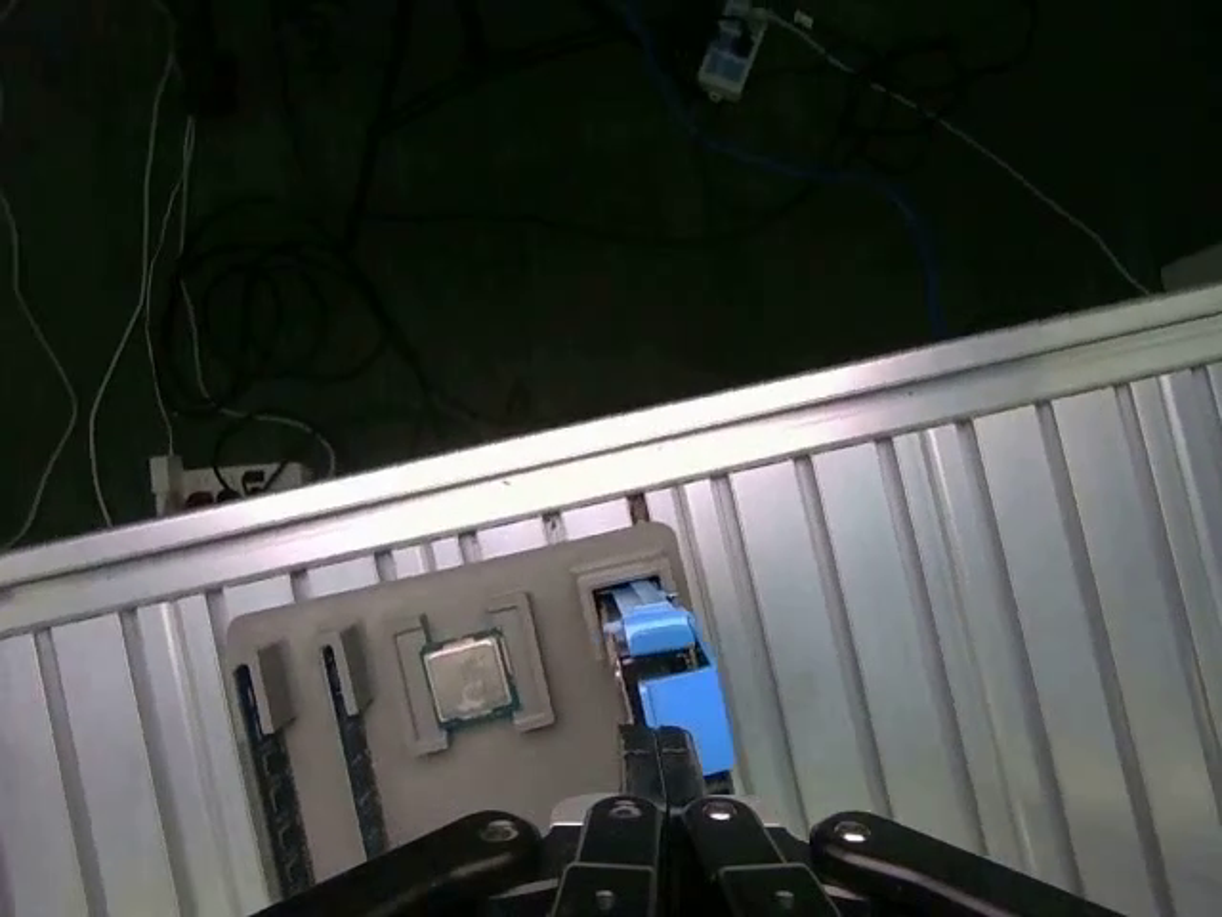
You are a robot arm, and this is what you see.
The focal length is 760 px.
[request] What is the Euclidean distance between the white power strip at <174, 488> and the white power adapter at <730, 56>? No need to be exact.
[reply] 1089 millimeters
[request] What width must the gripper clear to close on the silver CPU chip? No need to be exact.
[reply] 33 millimeters
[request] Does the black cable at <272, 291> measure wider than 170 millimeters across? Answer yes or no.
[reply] Yes
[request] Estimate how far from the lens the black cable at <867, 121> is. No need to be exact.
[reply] 1208 millimeters
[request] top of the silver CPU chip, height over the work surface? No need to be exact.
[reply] 21 millimeters
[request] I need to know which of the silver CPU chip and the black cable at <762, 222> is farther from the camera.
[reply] The black cable
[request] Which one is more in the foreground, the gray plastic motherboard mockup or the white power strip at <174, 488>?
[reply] The gray plastic motherboard mockup
